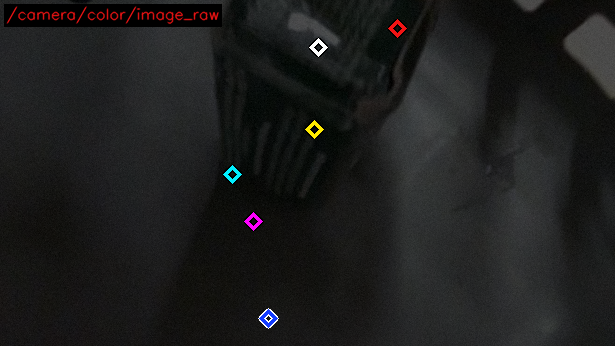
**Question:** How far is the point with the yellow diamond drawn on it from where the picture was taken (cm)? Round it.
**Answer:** 9cm

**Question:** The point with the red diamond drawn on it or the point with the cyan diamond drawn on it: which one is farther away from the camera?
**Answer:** the point with the cyan diamond drawn on it

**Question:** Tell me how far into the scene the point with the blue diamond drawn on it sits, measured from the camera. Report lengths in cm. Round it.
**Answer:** 13cm

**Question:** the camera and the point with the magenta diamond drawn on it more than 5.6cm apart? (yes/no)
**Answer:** yes

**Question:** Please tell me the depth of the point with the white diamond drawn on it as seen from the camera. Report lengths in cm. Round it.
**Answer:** 8cm

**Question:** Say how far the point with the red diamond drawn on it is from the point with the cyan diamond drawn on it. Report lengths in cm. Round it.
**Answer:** 6cm

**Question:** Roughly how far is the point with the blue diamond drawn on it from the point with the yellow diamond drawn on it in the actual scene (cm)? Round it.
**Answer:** 6cm

